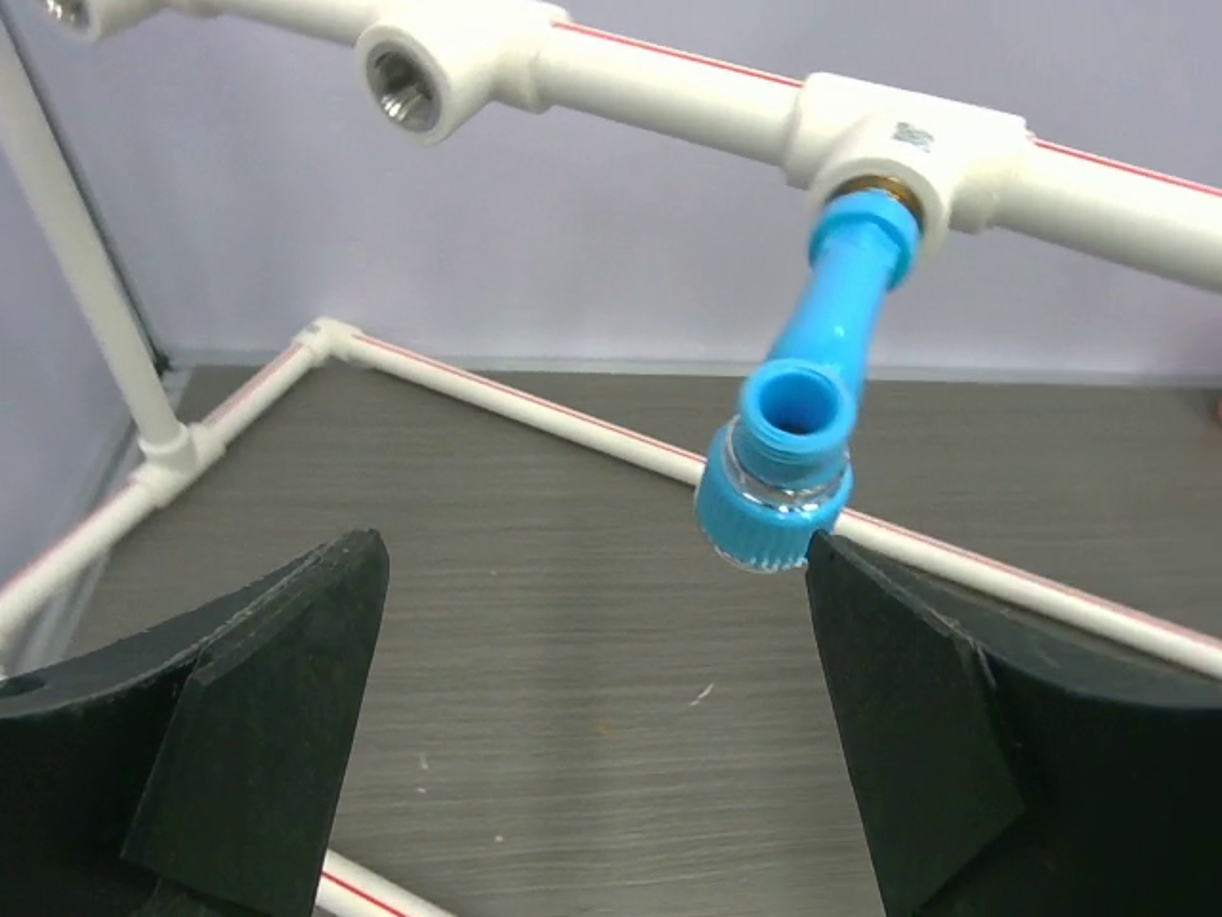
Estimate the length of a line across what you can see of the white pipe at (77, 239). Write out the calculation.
Physical size ≈ 2.6 cm
Edge pixels: (52, 251), (95, 232)
Size in the image = √((95 - 52)² + (251 - 232)²) = 47 px
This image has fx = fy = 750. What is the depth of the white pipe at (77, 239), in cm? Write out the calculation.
Depth = focal length × physical size / size in the image = 750 × 2.6 / 47 = 41.5 cm
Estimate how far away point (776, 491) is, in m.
0.141
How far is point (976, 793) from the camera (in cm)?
8.3
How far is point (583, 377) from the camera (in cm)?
71.2
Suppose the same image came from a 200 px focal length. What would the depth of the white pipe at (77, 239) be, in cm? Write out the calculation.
Depth = focal length × physical size / size in the image = 200 × 2.6 / 47 = 11.1 cm
